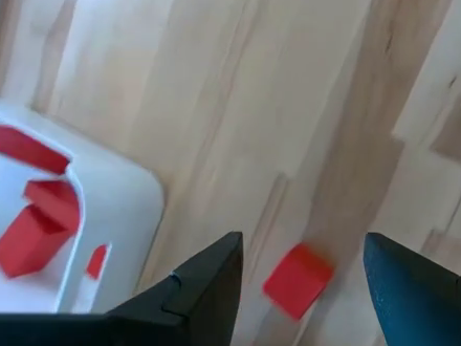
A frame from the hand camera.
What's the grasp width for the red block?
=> About 1.2 in across.
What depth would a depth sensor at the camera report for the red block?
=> Somewhere near 7.9 in.
